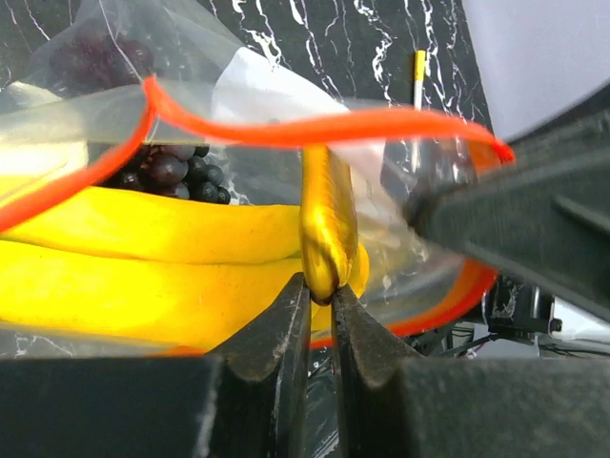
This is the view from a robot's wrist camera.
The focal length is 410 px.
Checking: how far is point (558, 147) from my camera right now, in inches?
4.1
From the camera's point of view, is point (578, 73) more than 30 inches away? Return a boolean.
False
Depth reading at point (239, 285), in inches?
7.0
Please compute the straight-line distance between point (558, 147) and point (239, 285). (in inches)
5.0
